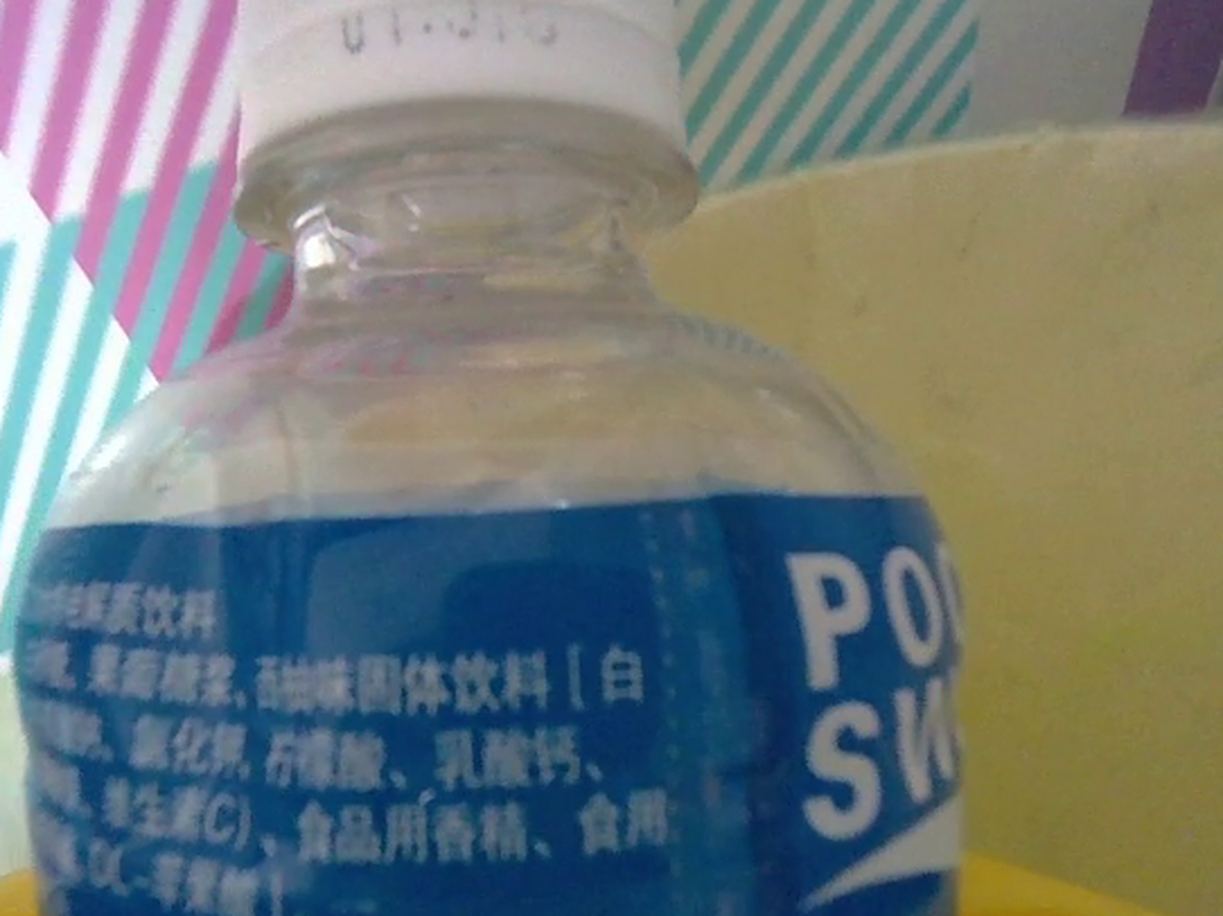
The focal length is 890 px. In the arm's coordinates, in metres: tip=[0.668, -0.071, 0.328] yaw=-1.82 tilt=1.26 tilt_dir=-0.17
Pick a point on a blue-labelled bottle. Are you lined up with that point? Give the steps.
Blue-labelled bottle: pixel (486, 729)
Going straight down, the gripper lands at: (511, 862)
Error right in the image ~ 0.010 m (measured parallel to the ground, though from here the point appears left of the landing spot)
Error up in the image ~ -0.016 m (measured parallel to the ground, though from here the point appears above the landing spot)
Image right, in the arm's axes = (cos(yaw), sin(yaw)) = (cos(-1.82), sin(-1.82)) = (-0.247, -0.969)
Image up, in the arm's axes = (-sin(yaw), cos(yaw)) = (0.969, -0.247)
Move = error right * image right + error up * image up = 0.010 * (-0.247, -0.969) + (-0.016) * (0.969, -0.247) = (-0.018, -0.006) m
Target = tip + move = (0.668, -0.071) + (-0.018, -0.006) = (0.650, -0.077) m
Distance to move = sqrt((-0.018)**2 + (-0.006)**2) = 0.019 m
Lined up (within 0.02 m)? 0.019 < 0.02, so yes
